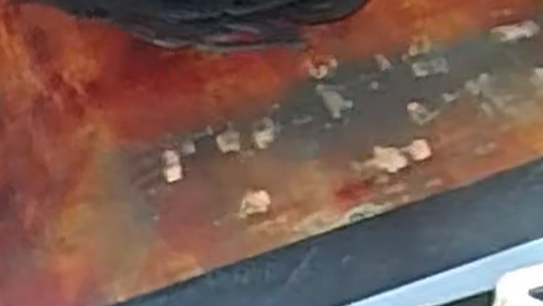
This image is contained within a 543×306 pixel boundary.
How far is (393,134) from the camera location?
58.8 cm

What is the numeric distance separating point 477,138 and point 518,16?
0.099m

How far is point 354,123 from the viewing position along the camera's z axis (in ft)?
1.948

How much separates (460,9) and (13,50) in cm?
29.6

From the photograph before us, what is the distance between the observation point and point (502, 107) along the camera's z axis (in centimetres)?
59.7

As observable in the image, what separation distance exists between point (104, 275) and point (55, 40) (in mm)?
180

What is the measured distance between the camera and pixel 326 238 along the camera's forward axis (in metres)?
0.550

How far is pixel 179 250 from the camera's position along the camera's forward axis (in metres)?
0.550

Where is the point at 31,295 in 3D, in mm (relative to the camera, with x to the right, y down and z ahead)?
(-132, 78, 534)

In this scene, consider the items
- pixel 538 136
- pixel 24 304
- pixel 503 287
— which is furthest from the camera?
pixel 538 136

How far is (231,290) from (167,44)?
0.592 feet

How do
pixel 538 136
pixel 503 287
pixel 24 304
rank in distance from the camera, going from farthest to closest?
pixel 538 136, pixel 24 304, pixel 503 287

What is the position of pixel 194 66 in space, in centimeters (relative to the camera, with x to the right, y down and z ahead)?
(-4.9, -5.5, 62.1)

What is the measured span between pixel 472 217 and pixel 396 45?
13.0 cm

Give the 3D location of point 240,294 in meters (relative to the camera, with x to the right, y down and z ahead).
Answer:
(-0.017, 0.074, 0.522)

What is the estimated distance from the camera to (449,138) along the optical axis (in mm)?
586

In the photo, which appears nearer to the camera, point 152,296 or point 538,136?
point 152,296

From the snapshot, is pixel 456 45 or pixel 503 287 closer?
pixel 503 287

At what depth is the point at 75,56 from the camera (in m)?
0.627

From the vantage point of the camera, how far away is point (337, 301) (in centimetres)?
50.3

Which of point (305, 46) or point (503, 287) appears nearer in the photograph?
point (503, 287)

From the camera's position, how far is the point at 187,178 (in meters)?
0.580
